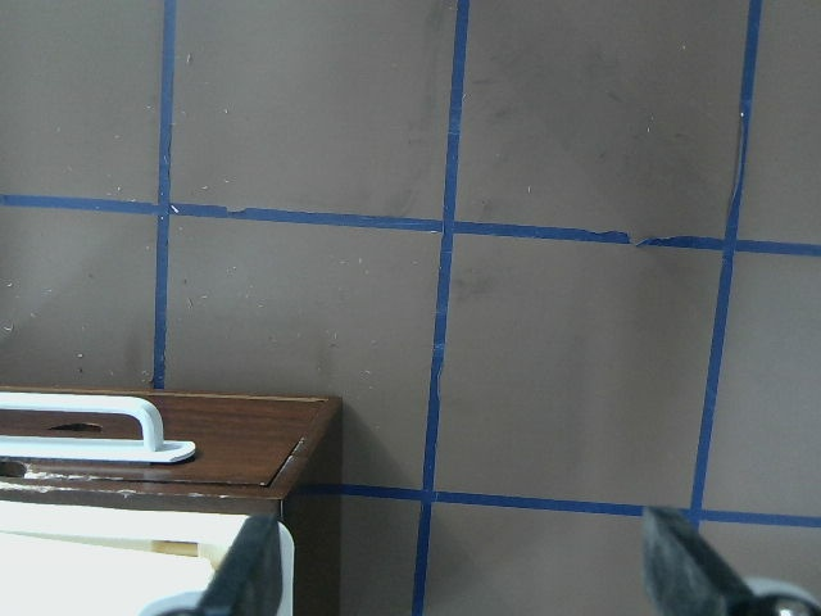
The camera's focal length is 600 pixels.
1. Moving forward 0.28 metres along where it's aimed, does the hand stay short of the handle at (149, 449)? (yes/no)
No.
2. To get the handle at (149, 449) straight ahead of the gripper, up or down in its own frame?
Down.
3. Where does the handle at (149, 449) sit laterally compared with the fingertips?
Left 0.182 metres.
